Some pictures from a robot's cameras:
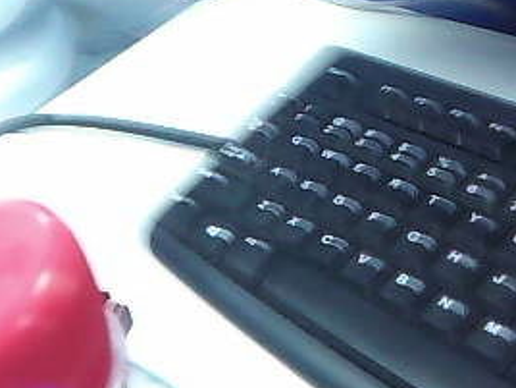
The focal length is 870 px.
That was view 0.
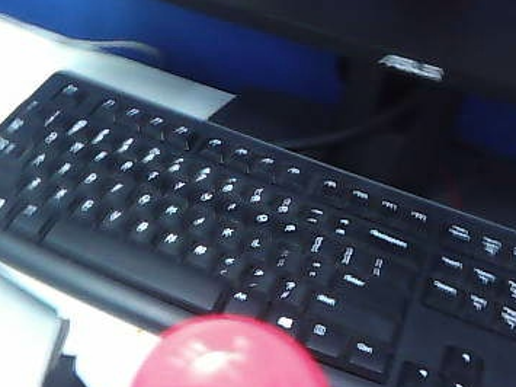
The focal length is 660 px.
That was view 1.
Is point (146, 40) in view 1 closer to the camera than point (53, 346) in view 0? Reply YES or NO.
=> NO.
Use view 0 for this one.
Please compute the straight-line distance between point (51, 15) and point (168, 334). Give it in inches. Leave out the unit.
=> 14.1
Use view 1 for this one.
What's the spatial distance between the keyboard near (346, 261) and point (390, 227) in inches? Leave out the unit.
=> 1.6
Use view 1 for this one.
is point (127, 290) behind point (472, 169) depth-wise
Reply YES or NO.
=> NO.
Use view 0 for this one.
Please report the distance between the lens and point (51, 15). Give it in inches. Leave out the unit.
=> 25.8
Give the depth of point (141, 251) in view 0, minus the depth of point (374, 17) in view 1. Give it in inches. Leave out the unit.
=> 3.2
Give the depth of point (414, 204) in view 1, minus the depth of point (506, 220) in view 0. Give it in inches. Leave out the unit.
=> 2.7
